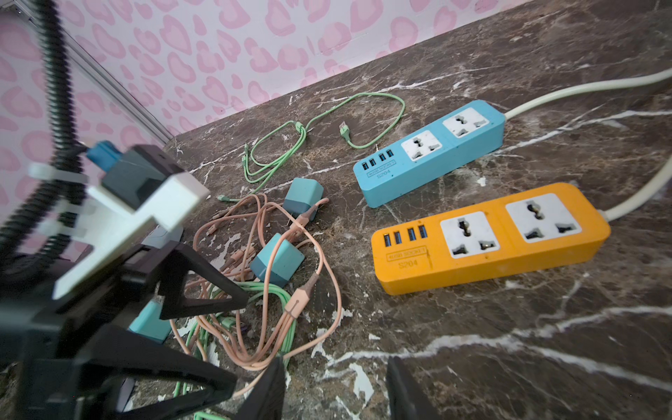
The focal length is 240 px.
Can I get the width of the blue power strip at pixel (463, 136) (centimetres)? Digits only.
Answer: 5.7
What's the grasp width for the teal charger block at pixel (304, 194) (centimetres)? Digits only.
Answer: 5.1
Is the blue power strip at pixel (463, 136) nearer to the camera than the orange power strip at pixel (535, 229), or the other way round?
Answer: orange power strip
